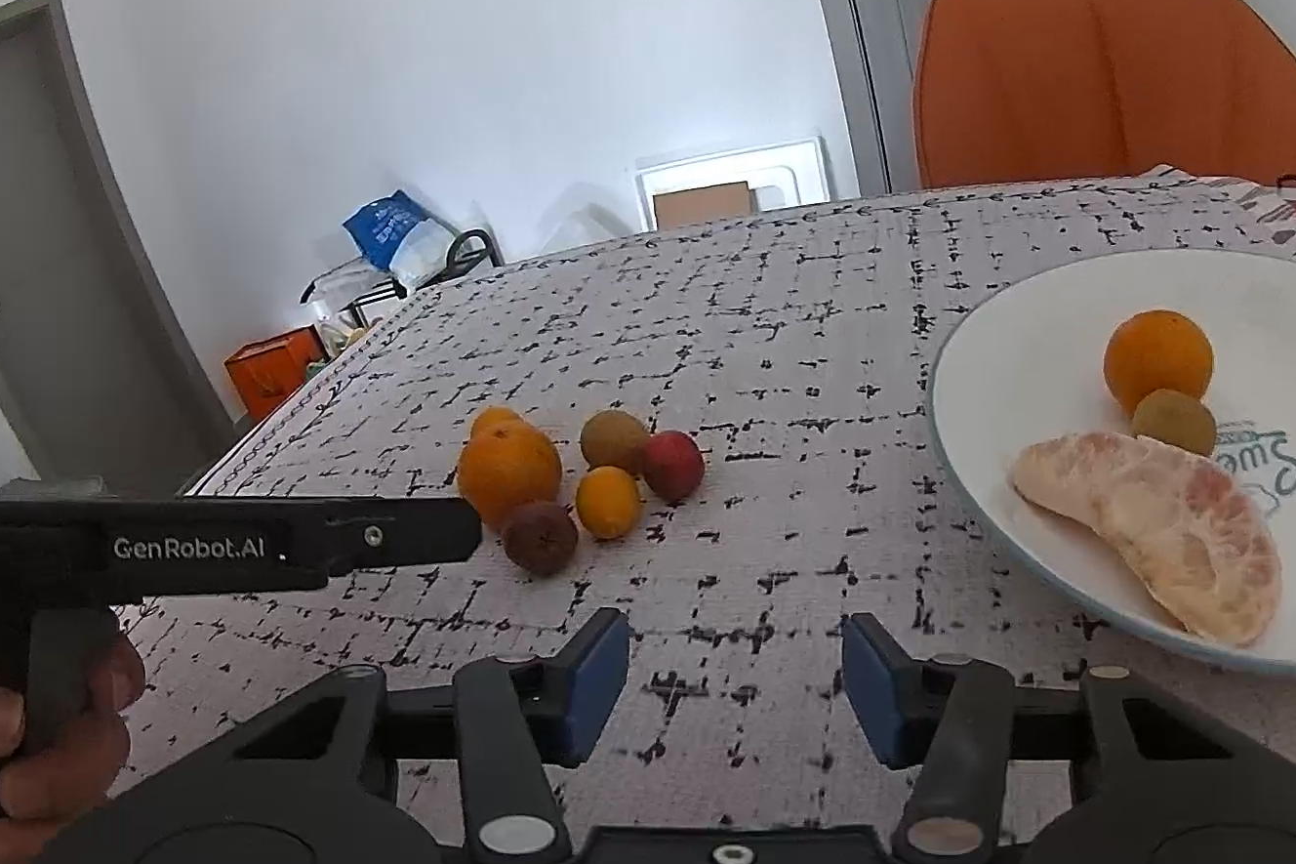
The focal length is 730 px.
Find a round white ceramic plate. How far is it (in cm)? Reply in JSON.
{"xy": [1018, 377], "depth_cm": 23.3}
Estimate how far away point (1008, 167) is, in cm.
62.4
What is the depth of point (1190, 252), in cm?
24.8
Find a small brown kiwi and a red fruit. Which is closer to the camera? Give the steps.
Small brown kiwi: pixel (1170, 417), depth ≈ 19.1 cm
Red fruit: pixel (671, 461), depth ≈ 25.5 cm
Compare the depths: 19.1 < 25.5
Closer to the camera: small brown kiwi
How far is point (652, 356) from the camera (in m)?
0.349
